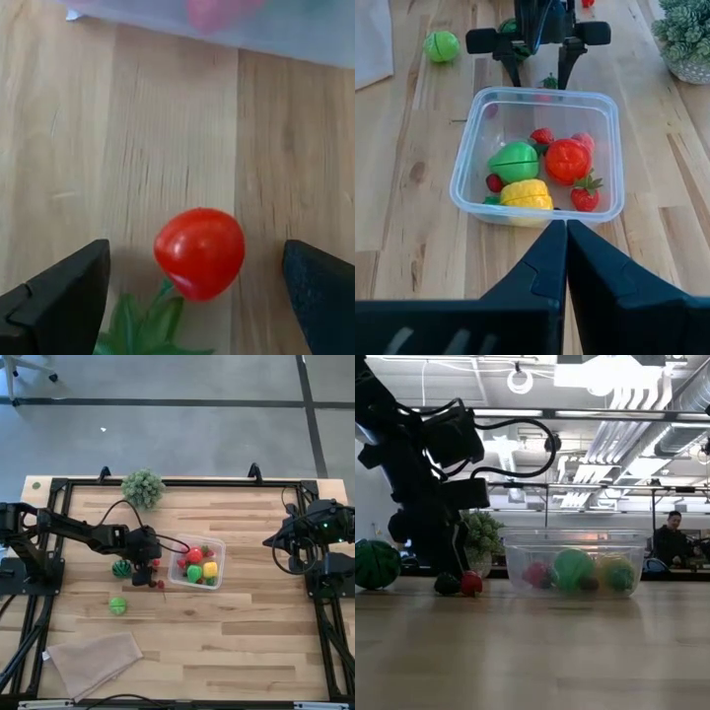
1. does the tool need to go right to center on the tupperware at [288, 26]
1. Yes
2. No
1. Yes
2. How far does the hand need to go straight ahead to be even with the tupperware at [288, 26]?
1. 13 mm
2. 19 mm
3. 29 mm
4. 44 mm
4. 44 mm
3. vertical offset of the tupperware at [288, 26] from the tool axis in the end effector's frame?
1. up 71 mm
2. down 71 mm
1. up 71 mm
